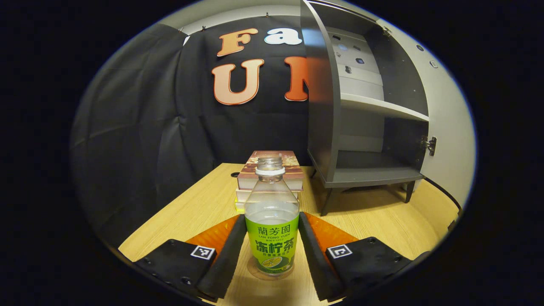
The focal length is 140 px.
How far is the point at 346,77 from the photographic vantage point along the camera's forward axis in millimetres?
434

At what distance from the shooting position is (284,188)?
0.462 ft

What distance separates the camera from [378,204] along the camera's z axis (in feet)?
1.10

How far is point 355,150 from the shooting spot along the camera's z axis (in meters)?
0.50

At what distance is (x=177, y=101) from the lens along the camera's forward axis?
2.275ft

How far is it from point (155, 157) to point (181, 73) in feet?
2.19

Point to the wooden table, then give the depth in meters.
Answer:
[199,212], 0.349 meters

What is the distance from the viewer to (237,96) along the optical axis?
2.337 feet

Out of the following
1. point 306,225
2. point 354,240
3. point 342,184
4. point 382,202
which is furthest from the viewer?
point 382,202

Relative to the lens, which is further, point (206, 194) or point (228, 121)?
point (228, 121)

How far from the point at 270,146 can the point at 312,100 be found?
0.40 meters

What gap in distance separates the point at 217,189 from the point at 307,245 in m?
0.48

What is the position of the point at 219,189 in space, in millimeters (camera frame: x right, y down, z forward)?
(-207, 160, 504)

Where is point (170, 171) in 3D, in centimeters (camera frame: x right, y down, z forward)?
(-63.3, 11.9, 68.0)

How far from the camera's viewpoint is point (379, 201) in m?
0.35

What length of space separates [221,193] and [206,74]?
0.83 metres

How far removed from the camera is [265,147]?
2.571 ft

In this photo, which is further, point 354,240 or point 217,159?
point 217,159

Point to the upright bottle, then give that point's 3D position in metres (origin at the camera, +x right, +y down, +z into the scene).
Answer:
(272, 229), at (0.002, 0.084, 0.116)
